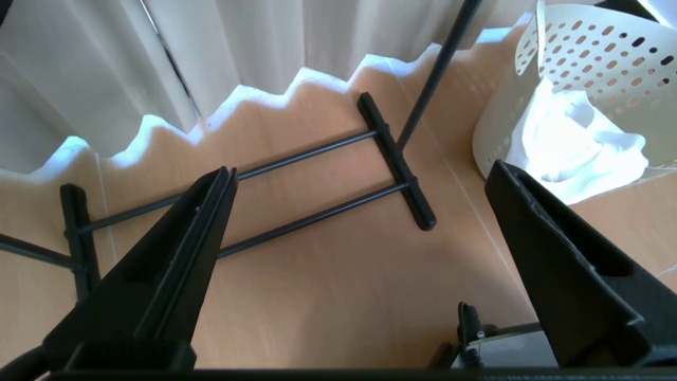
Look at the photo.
[INFO] far object the surface at (282, 251) vs the surface at (180, 57): the surface at (282, 251)
[INFO] far object the surface at (518, 82) vs the surface at (326, 185): the surface at (326, 185)
[INFO] measured depth of the surface at (260, 209): 33.3 inches
[INFO] the surface at (282, 153) camera depth: 35.9 inches
[INFO] the surface at (212, 138) z distance from camera: 36.1 inches
[INFO] real distance the surface at (212, 138) to the surface at (282, 153): 7.6 inches
[INFO] true distance the surface at (518, 82) to the surface at (180, 57): 25.9 inches
